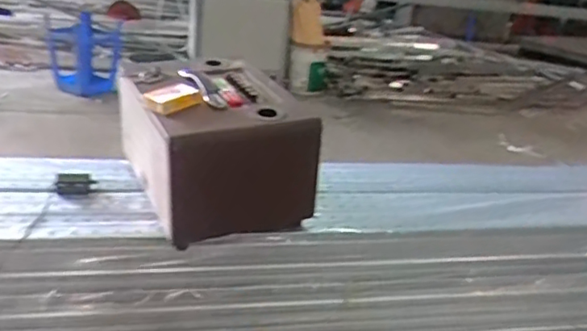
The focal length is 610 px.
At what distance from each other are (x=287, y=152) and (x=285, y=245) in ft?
0.699

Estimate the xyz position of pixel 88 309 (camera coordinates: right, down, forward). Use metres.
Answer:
(-0.360, 0.253, 1.066)

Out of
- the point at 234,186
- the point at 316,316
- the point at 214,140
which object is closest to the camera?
the point at 214,140

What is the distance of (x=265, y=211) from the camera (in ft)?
3.590

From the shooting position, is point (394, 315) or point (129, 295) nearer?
point (129, 295)

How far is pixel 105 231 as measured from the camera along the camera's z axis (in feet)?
3.399

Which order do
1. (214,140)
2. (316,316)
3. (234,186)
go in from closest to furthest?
(214,140)
(234,186)
(316,316)

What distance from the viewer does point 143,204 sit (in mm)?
1132

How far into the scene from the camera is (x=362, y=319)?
1.244m

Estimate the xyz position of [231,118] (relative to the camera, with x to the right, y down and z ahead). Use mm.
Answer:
(-104, -79, 1020)

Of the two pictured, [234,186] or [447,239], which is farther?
[447,239]

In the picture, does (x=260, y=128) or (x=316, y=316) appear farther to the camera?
(x=316, y=316)

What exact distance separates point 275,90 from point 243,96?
72 millimetres

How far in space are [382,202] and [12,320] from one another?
0.725 metres

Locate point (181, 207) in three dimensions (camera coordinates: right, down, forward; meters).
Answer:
(-0.186, 0.071, 1.012)

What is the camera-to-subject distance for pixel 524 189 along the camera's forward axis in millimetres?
1473

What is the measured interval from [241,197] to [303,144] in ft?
0.473

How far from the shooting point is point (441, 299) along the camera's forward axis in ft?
4.192

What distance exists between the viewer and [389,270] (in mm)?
1228

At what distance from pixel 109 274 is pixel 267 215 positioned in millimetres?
292

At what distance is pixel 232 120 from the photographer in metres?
1.012

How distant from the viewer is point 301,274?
1.187m

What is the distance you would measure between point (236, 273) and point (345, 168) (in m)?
0.423
